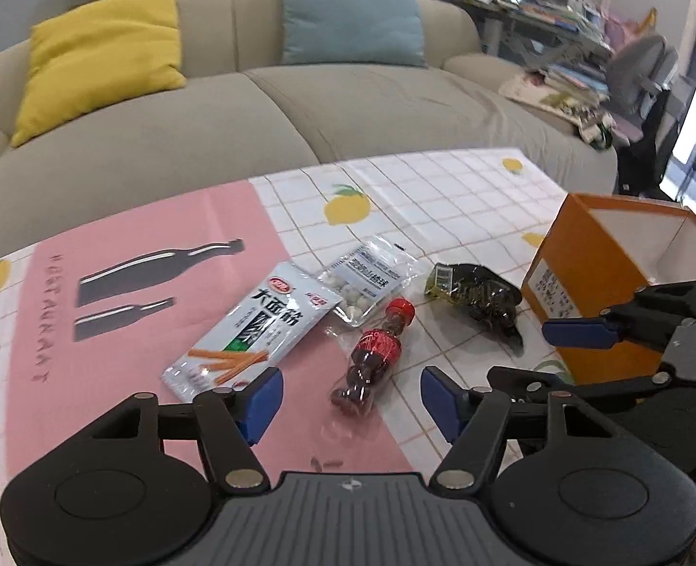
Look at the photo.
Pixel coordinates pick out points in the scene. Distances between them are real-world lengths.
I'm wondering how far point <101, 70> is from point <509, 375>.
approximately 90.8 centimeters
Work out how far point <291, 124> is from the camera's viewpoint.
approximately 57.8 centimeters
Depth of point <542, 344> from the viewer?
approximately 27.9 centimeters
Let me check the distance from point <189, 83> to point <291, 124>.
approximately 35.9 centimeters
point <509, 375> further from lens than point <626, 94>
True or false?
false
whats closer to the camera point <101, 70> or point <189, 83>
point <101, 70>
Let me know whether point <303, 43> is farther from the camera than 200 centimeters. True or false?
false
